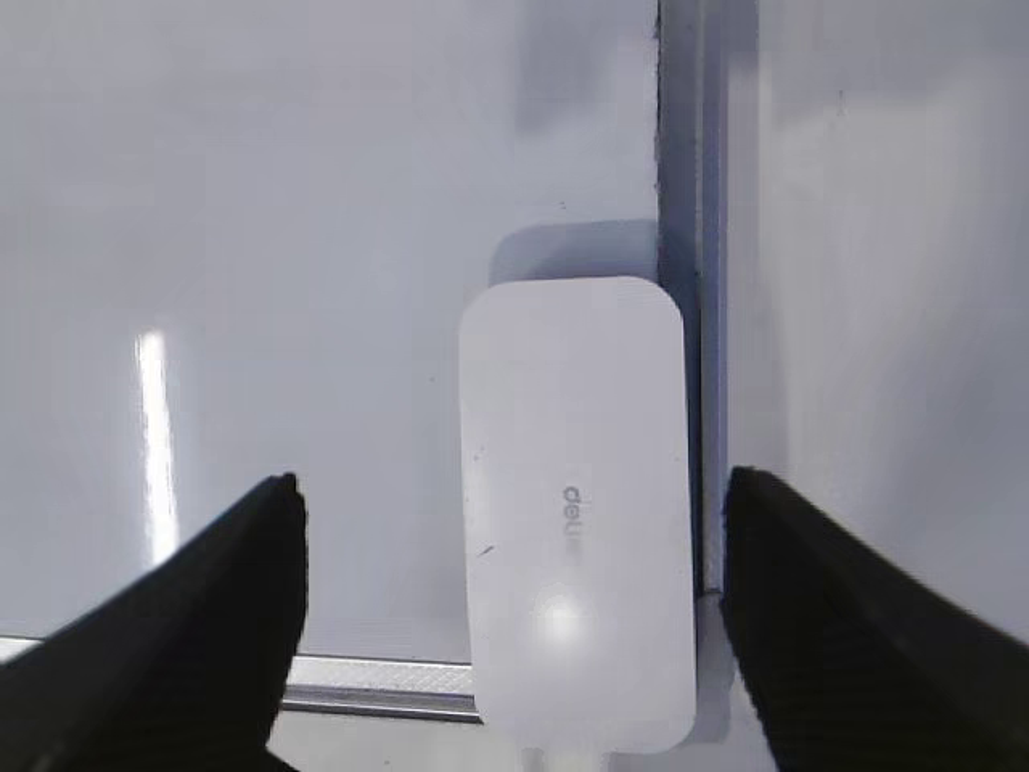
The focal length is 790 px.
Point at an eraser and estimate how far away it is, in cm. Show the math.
Location: (576, 507)
Edges: (464, 520), (689, 511)
Span in pixels = sqrt((689 - 464)^2 + (520 - 511)^2) = 225 px
Real span: about 6.2 cm
Depth = focal length * real span / span in pixels = 790 * 6.2 / 225 = 21.8 cm
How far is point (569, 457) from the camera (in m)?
0.217
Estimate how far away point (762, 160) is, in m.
0.230
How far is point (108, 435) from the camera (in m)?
0.261
